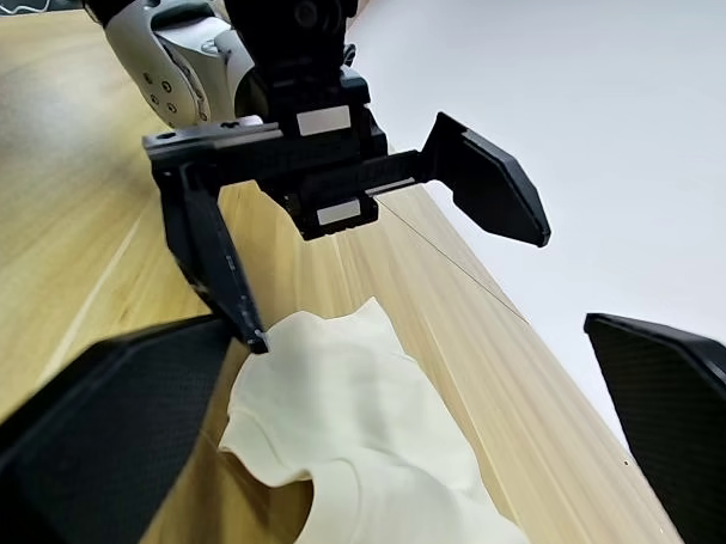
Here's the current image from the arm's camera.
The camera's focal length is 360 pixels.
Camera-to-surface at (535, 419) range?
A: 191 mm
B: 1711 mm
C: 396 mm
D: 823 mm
C
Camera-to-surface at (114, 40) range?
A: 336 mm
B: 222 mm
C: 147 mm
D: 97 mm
B
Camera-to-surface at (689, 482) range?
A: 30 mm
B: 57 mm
B
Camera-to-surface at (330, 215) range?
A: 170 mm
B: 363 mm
A
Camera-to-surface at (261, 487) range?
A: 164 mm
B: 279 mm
A
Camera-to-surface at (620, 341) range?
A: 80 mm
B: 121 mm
A
